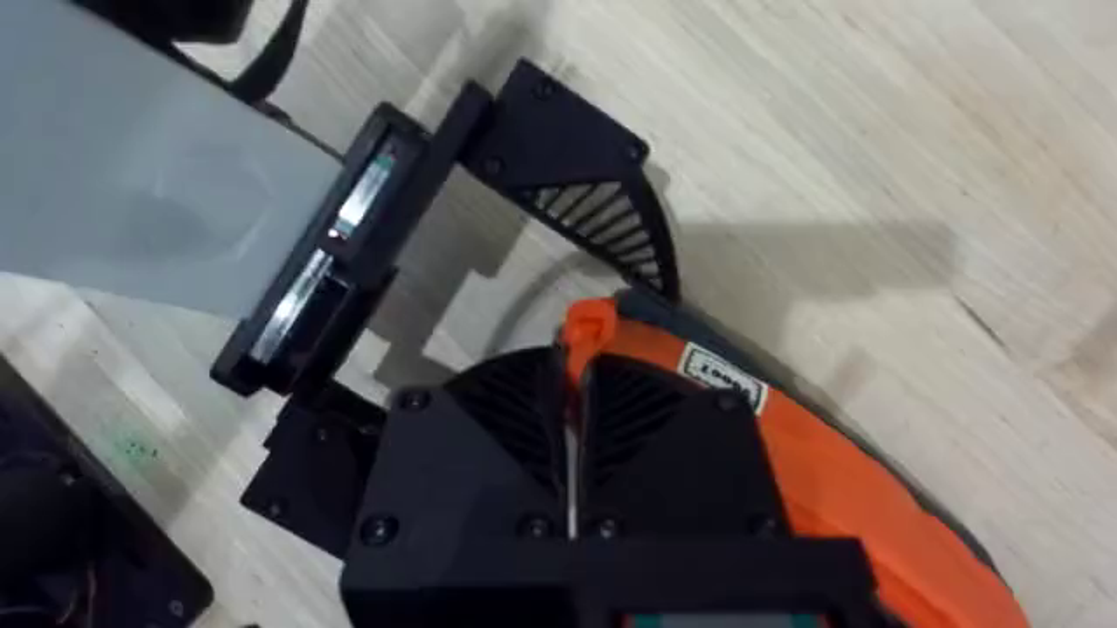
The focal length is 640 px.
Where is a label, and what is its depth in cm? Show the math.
Position in the image: (704, 365)
Edge pixels: (683, 355), (764, 399)
Apparent span = sqrt((764 - 683)**2 + (399 - 355)**2) = 92 px
Actual span ~ 3.5 cm
Depth = focal length * actual span / apparent span = 640 * 3.5 / 92 = 24.3 cm
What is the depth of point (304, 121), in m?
0.323
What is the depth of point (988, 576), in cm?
25.5
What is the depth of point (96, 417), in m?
0.352
